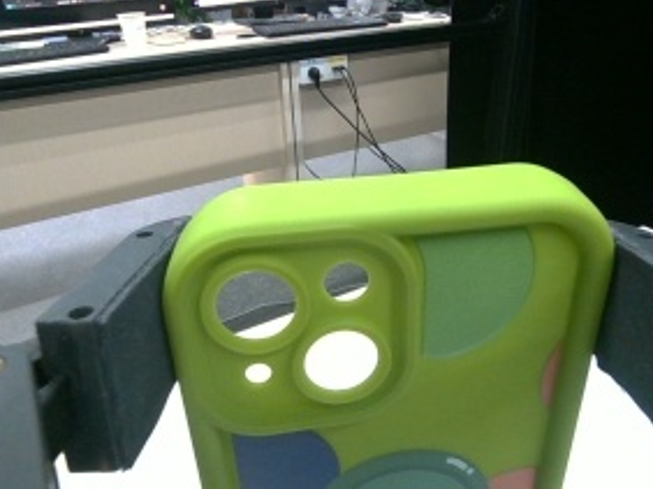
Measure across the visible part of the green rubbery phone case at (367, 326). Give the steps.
Actual size ≈ 7.6 cm
Edge pixels: (167, 326), (596, 326)
Apparent size = 596 − 167 = 429 px
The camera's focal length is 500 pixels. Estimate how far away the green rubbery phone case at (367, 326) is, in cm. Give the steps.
Distance = focal length × actual size ÷ apparent size = 500 × 7.6 ÷ 429 = 8.9 cm
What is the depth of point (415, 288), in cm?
8.4
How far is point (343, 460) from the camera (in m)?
0.096
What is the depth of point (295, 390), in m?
0.090
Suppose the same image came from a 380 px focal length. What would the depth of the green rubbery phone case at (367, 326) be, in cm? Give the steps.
Distance = focal length × actual size ÷ apparent size = 380 × 7.6 ÷ 429 = 6.7 cm
